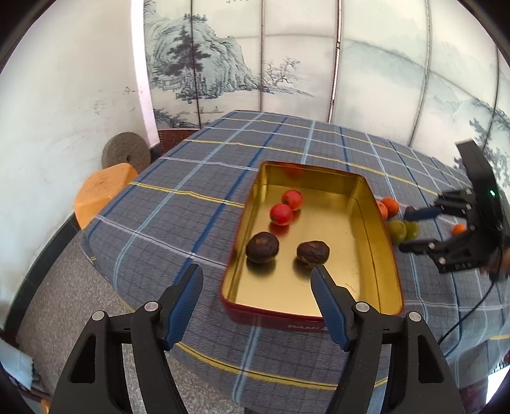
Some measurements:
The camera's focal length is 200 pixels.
To move the orange at pixel [392, 206] away from the middle of the image, do I slide it right or left?
Right

Which way, left or right, should you tell someone standing in front of the camera and facing it to turn so the green fruit at pixel [397, 230] is straight ahead?
Left

After flipping this image so top swaps with bottom, is the green fruit at pixel [397, 230] on the left or right?
Right

Would a left-to-right scan of this photo reach the dark brown fruit at pixel [263, 247] before the orange at pixel [392, 206]?
Yes

